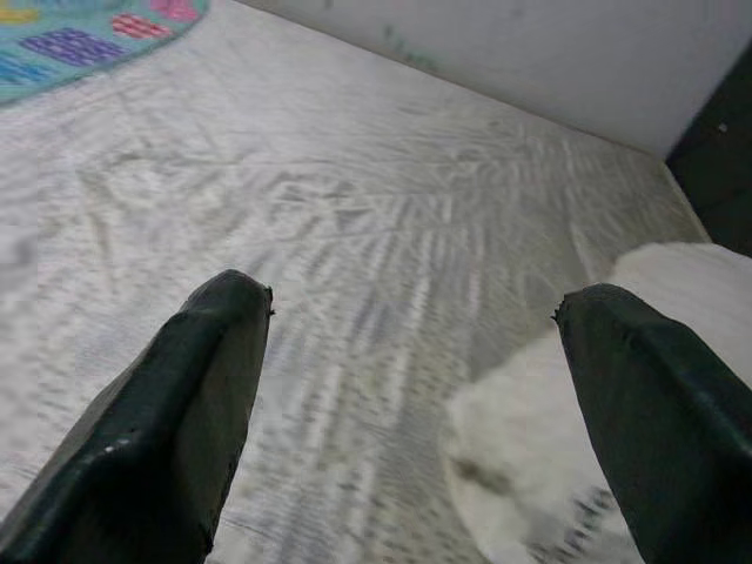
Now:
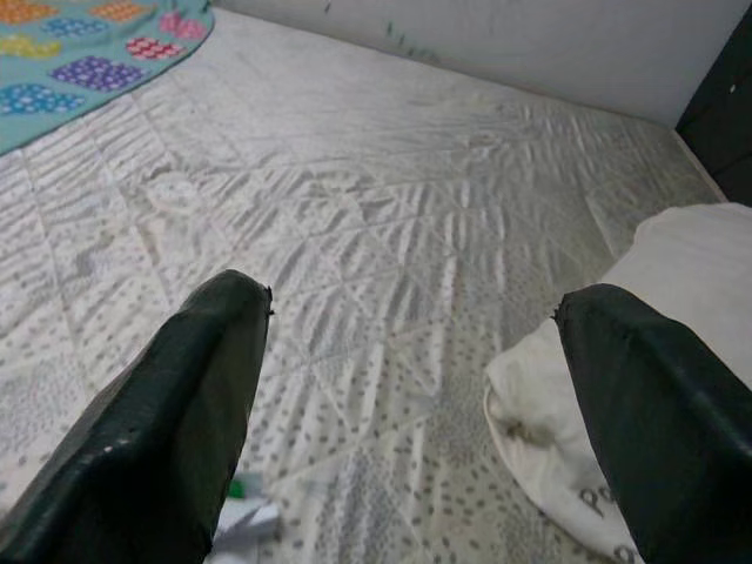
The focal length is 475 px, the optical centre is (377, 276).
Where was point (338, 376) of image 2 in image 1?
[288, 399]
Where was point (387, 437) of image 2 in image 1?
[333, 471]
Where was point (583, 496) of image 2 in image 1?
[534, 552]
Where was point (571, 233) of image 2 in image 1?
[552, 260]
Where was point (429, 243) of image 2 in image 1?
[404, 260]
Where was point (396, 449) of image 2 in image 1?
[341, 485]
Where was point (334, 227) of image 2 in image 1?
[305, 234]
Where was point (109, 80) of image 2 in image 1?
[85, 55]
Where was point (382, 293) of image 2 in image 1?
[347, 309]
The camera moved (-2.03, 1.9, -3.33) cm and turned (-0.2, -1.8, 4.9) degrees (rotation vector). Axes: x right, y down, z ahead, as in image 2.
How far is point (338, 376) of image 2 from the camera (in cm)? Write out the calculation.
In image 1: (288, 399)
Lens distortion: small
Corrected for the turn = (288, 399) rotated by (0.2, 1.8, -4.9) degrees = (314, 403)
Shift in y = 403 - 376 = 27 px
Pixels from centre = 403 - 276 = 127 px
Depth = (focal length × move down - pixels from centre × move ahead) / shift = (475 × 1.9 - 127 × (-3.33)) / 27 = (902.5 - (-422.91)) / 27 = 1325.41 / 27 = 49.1 cm
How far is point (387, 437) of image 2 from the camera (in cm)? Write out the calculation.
In image 1: (333, 471)
Lens distortion: small
Corrected for the turn = (333, 471) rotated by (0.2, 1.8, -4.9) degrees = (365, 471)
Shift in y = 471 - 437 = 34 px
Pixels from centre = 471 - 276 = 195 px
Depth = (focal length × move down - pixels from centre × move ahead) / shift = (475 × 1.9 - 195 × (-3.33)) / 34 = (902.5 - (-649.35)) / 34 = 1551.85 / 34 = 45.6 cm
